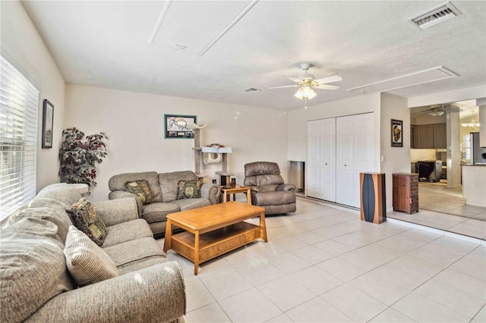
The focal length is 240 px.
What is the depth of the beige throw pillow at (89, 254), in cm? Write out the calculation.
Opposite edges: (73, 225), (92, 284)
Real size ≈ 32.6 cm
Apparent size = √((92 - 73)² + (284 - 225)²) = 62 px
Distance from the camera = focal length · real size / apparent size = 240 · 32.6 / 62 = 126.2 cm
